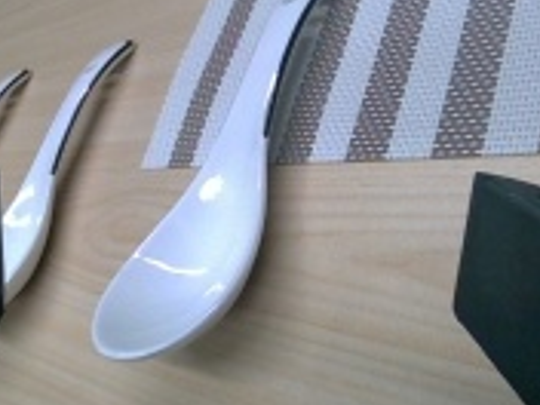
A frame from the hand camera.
Judging by eye, the spot at pixel (1, 170) is 0.292 meters from the camera.
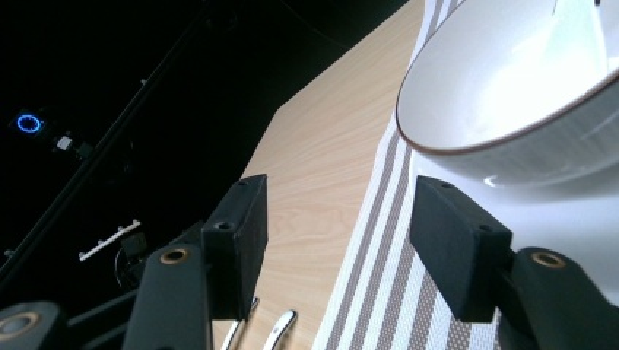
Judging by eye, the spot at pixel (600, 260) is 0.121 meters from the camera.
